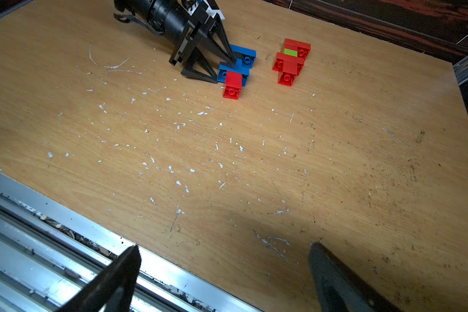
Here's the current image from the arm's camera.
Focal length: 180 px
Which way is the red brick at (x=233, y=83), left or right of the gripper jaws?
Right
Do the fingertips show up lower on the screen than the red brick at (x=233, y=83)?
Yes
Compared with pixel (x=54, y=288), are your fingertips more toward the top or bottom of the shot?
Top
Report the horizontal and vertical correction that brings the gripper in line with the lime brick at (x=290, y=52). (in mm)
156 millimetres to the right and 103 millimetres up
